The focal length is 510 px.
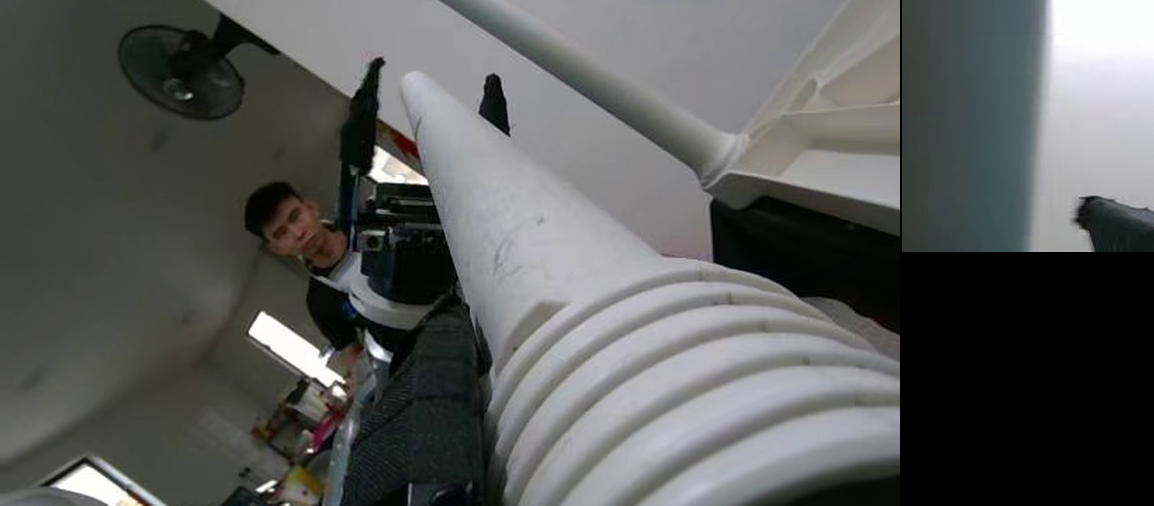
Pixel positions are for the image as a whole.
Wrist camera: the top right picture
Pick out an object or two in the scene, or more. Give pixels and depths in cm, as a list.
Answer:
- leg [915,189]: 5.7 cm

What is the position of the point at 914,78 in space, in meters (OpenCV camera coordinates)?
(-0.012, -0.005, 0.054)

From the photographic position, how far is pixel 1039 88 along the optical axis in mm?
65

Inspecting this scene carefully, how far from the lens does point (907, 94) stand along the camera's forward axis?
2.14 inches

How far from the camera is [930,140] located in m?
0.056

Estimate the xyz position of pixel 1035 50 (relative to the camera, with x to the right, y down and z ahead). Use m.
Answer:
(0.001, -0.009, 0.062)

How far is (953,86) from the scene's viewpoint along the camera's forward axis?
0.056m

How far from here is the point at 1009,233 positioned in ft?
0.215

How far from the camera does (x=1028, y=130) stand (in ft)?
0.206

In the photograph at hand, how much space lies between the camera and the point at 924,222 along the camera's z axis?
0.192ft

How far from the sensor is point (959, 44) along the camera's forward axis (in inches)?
2.17
